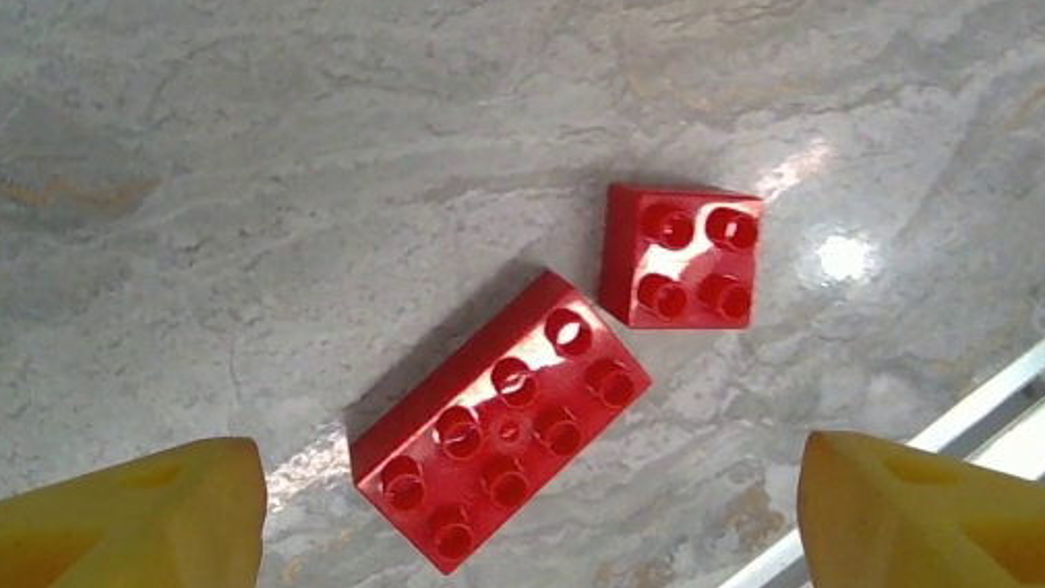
- If the red two-by-two lego at column 681, row 255 were moved to the other side of the red two-by-four lego at column 497, row 419, which way would it travel in the picture, left or right? Answer in JSON.
- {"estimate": "left"}
- Counting pixel columns from the left edge, does the red two-by-two lego at column 681, row 255 sit in a higher-numbered column than the red two-by-four lego at column 497, row 419? Answer in JSON.
- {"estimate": "yes"}
